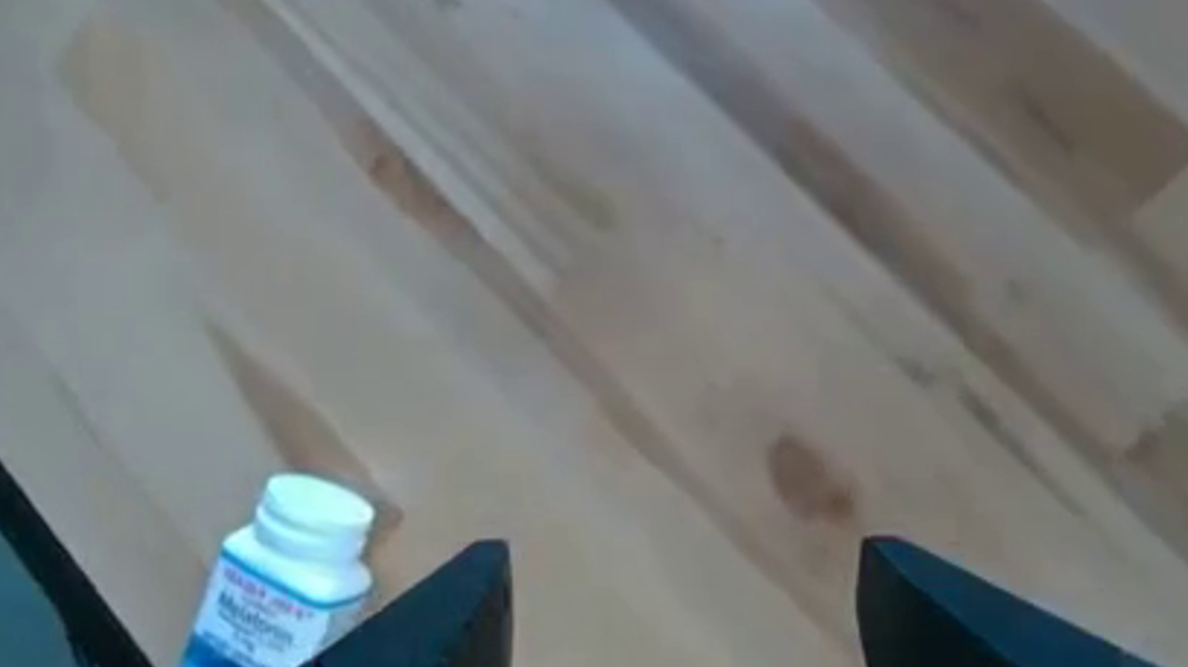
Input: Hey, how wide's the white cap? Give it in cm. Reply in plain English.
Output: It measures about 3.8 centimeters.
Input: The white cap is how far from the camera? Give it in cm. Reply in plain English.
Output: About 32.9 centimeters from the camera.
Input: Tell me how far into the scene the white-capped bluish bottle sits, measured from the camera. Give it in cm. Reply in plain English.
Output: Close to 32.3 centimeters.
